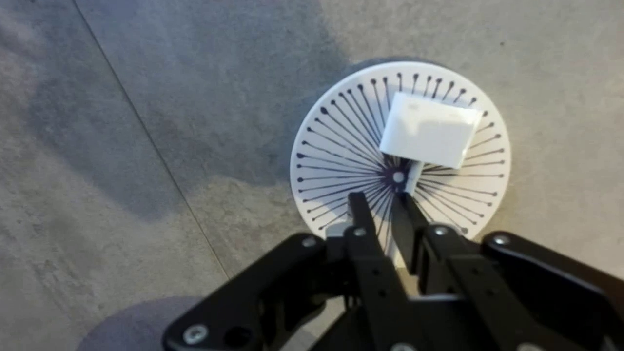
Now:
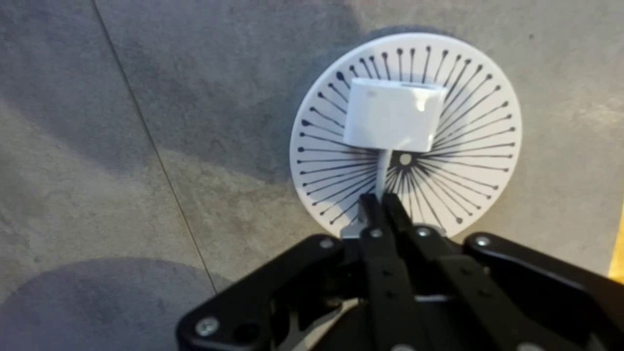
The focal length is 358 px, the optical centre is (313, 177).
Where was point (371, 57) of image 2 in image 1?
[349, 90]
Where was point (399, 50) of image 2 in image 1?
[373, 81]
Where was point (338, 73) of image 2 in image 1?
[322, 108]
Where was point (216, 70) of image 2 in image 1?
[223, 123]
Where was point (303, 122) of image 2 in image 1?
[298, 155]
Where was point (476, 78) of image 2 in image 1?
[450, 94]
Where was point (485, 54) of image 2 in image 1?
[454, 71]
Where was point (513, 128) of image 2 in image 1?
[498, 135]
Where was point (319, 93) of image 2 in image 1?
[308, 128]
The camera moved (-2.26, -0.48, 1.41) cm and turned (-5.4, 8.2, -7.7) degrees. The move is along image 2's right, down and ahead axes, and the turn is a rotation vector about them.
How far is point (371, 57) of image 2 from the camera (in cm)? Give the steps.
Match in image 1: (349, 90)
Lens distortion: small
With the camera's turn undone = (349, 90) rotated by (5.4, -8.2, 7.7) degrees = (312, 56)
Parallax in x = 312 - 371 = -59 px
Pixels from centre = 312 - 313 = -1 px
Depth = (focal length * move right - pixels from centre * move ahead) / parallax = (358 * (-2.26) - (-1) * 1.41) / (-59) = (-809.08 - (-1.41)) / (-59) = -807.67 / (-59) = 13.7 cm
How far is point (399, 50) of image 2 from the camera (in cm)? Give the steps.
Match in image 1: (373, 81)
Lens distortion: small
With the camera's turn undone = (373, 81) rotated by (5.4, -8.2, 7.7) degrees = (337, 51)
Parallax in x = 337 - 399 = -62 px
Pixels from centre = 337 - 313 = 24 px
Depth = (focal length * move right - pixels from centre * move ahead) / parallax = (358 * (-2.26) - 24 * 1.41) / (-62) = (-809.08 - 33.84) / (-62) = -842.92 / (-62) = 13.6 cm
